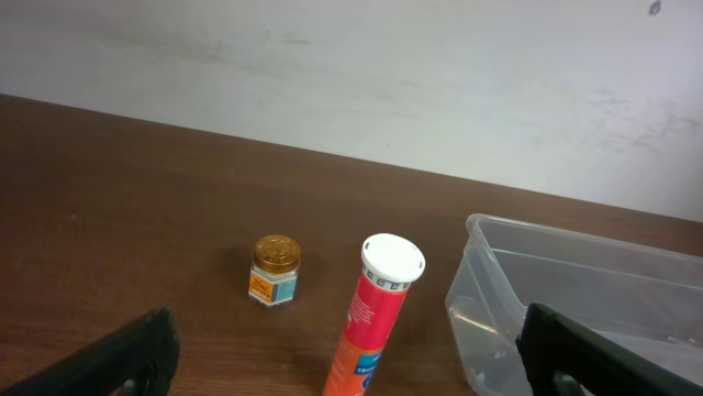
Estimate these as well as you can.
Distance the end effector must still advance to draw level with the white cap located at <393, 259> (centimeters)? 7.8 cm
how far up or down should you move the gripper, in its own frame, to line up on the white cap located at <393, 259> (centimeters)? Down 3.4 cm
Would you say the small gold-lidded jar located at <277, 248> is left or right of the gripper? Left
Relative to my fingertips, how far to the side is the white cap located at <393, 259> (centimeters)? Right 2.2 cm
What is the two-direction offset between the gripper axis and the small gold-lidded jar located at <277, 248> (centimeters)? Left 6.3 cm, down 9.7 cm
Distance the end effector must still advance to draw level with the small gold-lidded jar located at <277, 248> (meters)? 0.181 m
